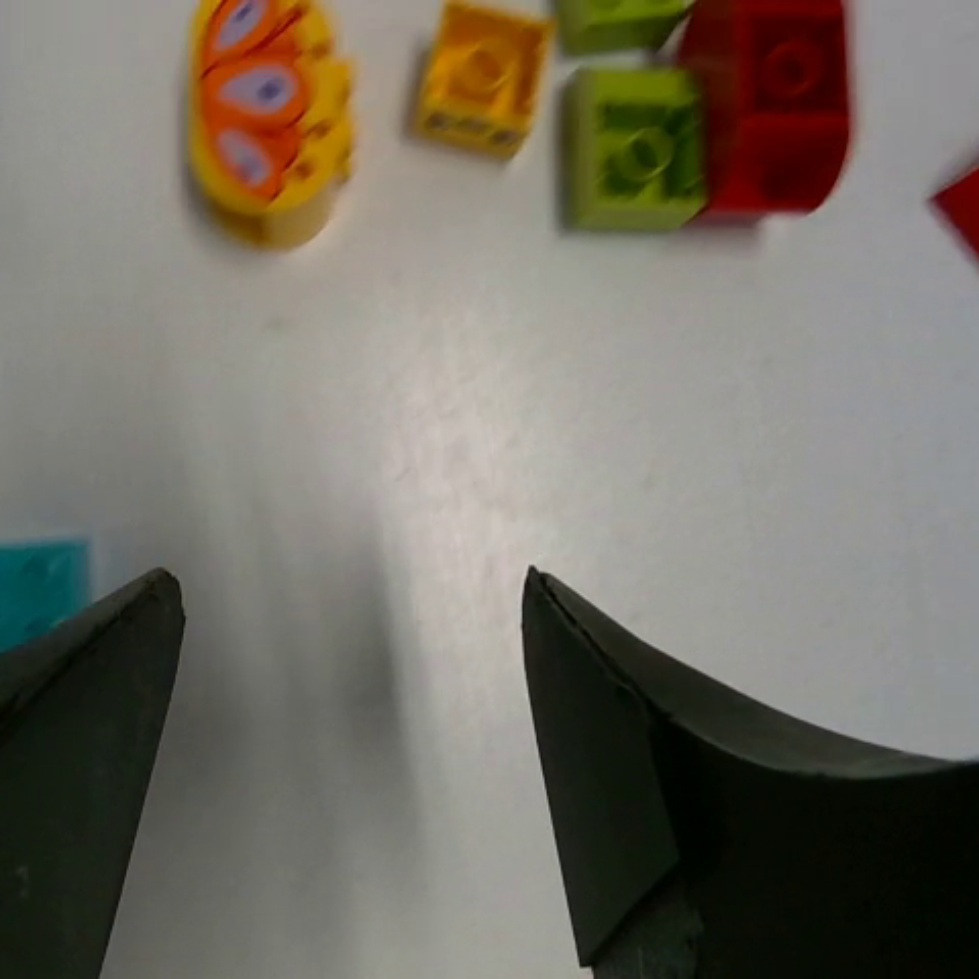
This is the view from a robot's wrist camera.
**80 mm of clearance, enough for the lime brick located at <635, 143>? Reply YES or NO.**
YES

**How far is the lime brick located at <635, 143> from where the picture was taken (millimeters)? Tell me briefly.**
The camera is 227 mm from the lime brick located at <635, 143>.

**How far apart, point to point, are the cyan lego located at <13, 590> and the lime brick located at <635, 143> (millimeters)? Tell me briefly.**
About 211 mm apart.

